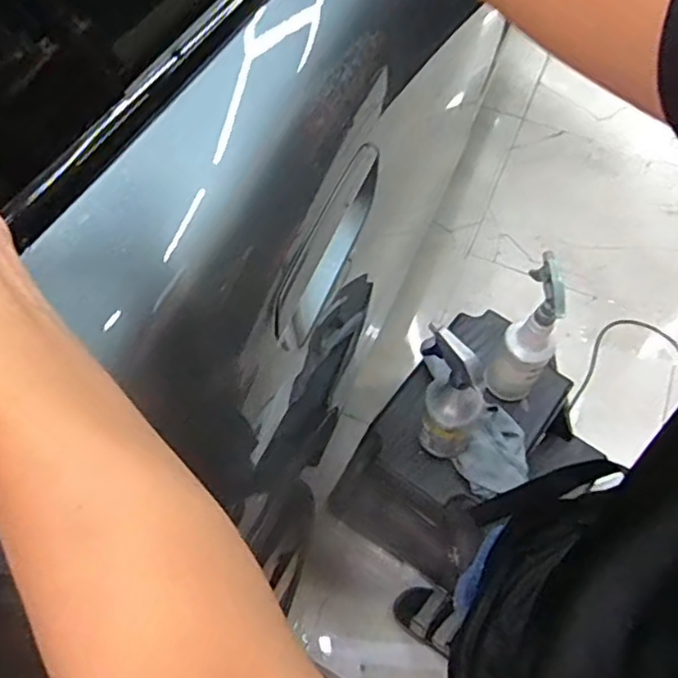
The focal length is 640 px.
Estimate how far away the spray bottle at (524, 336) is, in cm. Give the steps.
Opposite edges: (553, 254), (491, 395)
Actual span ~ 25.2 cm
Apparent span = sqrt((553 - 491)**2 + (395 - 254)**2) = 154 px
Depth = focal length * actual span / apparent span = 640 * 25.2 / 154 = 104.7 cm
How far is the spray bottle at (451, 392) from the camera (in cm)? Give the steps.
Opposite edges: (447, 329), (442, 458)
Actual span ~ 20.1 cm
Apparent span = sqrt((447 - 442)**2 + (458 - 329)**2) = 129 px
Depth = focal length * actual span / apparent span = 640 * 20.1 / 129 = 99.7 cm
